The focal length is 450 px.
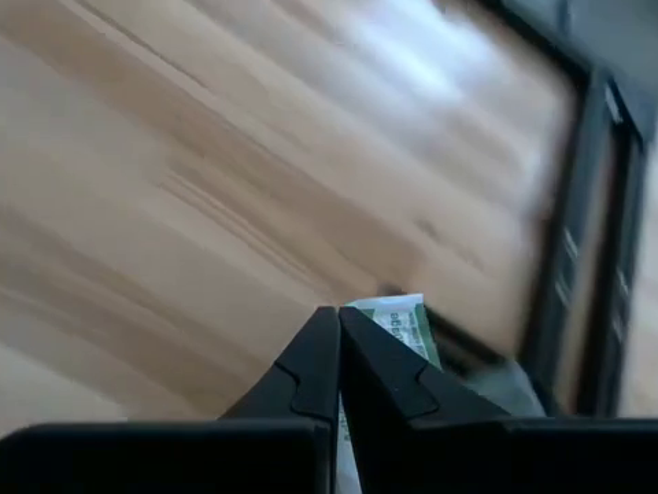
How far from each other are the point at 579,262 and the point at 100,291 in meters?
0.337

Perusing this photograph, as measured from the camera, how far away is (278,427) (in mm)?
35

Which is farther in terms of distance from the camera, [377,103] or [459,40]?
[459,40]

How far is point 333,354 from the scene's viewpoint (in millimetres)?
78

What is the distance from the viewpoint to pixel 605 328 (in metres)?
0.343

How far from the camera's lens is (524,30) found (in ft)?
1.404

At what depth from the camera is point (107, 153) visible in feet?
0.797

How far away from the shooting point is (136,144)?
0.824 feet

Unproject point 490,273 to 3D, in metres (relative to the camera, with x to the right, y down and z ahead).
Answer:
(0.118, 0.020, 0.336)

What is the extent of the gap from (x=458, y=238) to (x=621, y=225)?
0.527 ft

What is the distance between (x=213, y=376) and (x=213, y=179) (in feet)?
0.377

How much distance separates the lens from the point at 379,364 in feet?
0.246

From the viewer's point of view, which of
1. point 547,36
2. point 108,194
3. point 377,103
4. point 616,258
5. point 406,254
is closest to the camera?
point 108,194

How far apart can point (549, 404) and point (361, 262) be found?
15.4cm

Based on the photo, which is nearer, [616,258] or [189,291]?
[189,291]

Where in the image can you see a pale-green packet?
(398,330)

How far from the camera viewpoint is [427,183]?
0.336 m

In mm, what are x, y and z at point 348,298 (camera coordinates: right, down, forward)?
(12, 32, 280)
